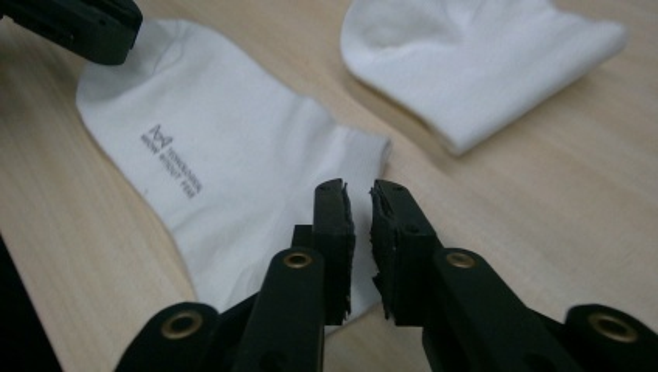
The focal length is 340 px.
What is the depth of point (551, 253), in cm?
12.1
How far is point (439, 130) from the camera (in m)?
0.135
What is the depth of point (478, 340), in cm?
4.8
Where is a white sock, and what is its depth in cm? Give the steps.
Pixel: (222, 144)
Edge pixels: (184, 259), (290, 90)
Span in the image = sqrt((290 - 184)^2 + (259 - 90)^2) = 199 px
Physical span: about 9.2 cm
Depth = focal length * physical span / span in the image = 340 * 9.2 / 199 = 15.7 cm
